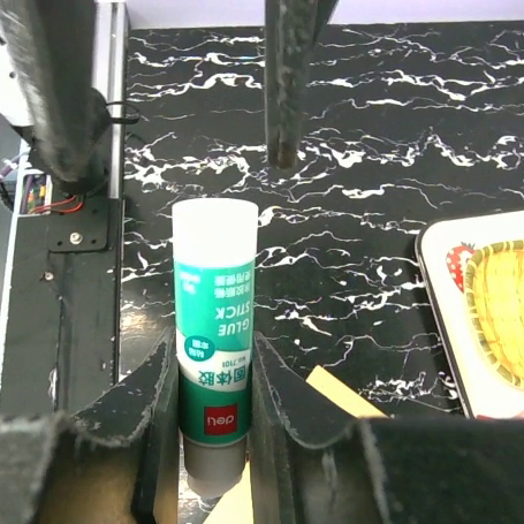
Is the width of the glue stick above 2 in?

No.

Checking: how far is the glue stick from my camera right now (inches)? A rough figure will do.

Around 4 in.

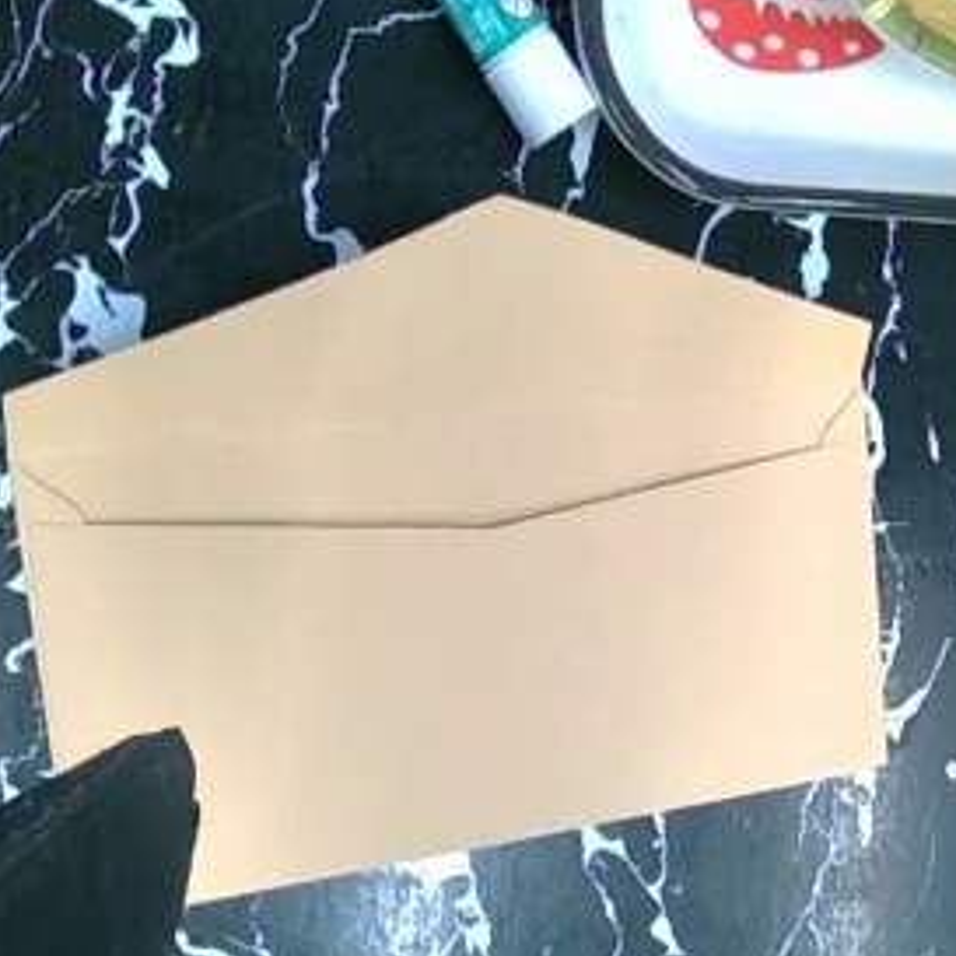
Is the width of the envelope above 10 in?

No.

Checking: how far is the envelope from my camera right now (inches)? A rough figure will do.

Around 14 in.

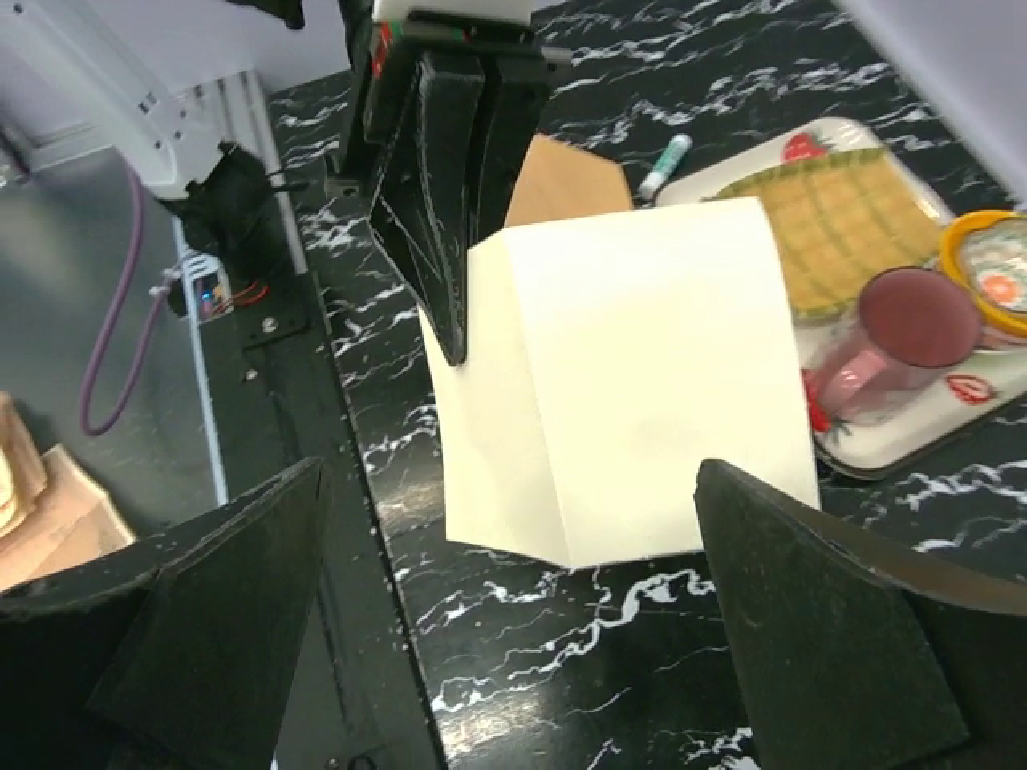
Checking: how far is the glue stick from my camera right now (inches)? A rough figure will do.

Around 26 in.

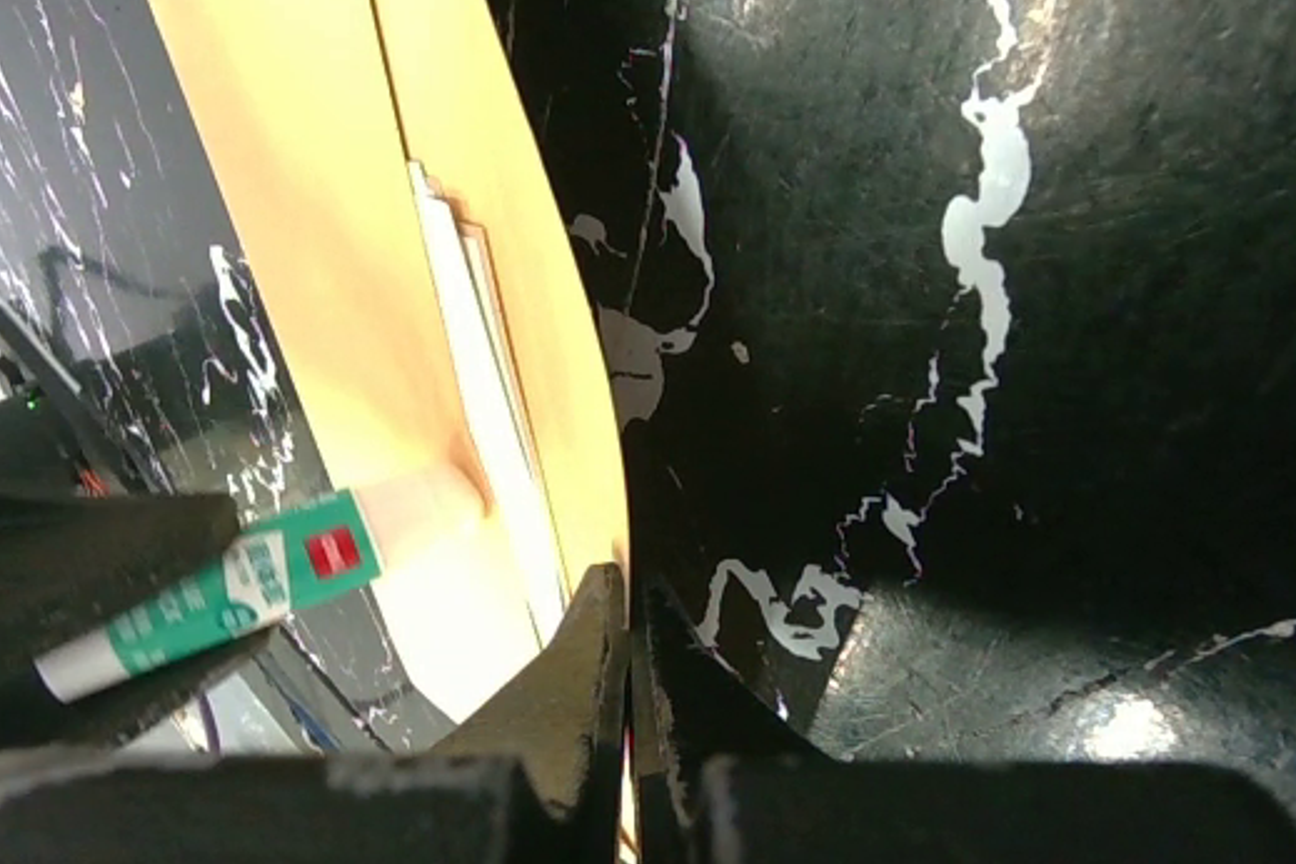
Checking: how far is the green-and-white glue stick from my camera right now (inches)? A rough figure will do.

Around 7 in.

